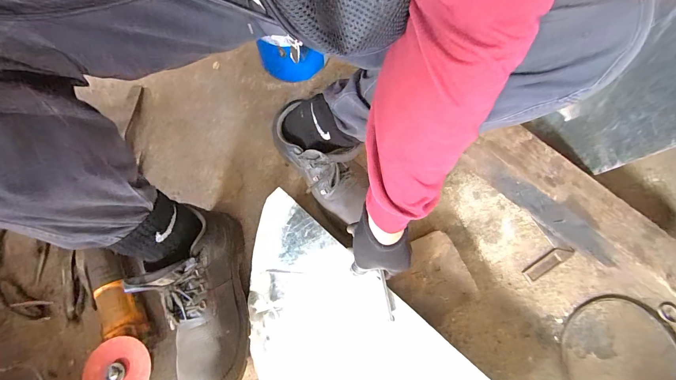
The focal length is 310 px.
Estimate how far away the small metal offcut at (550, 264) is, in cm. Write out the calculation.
Edges: (527, 279), (571, 250)
Actual size ≈ 10.1 cm
Size in pixels = √((571 - 527)² + (279 - 250)²) = 53 px
Distance = focal length · actual size / size in pixels = 310 · 10.1 / 53 = 59.1 cm
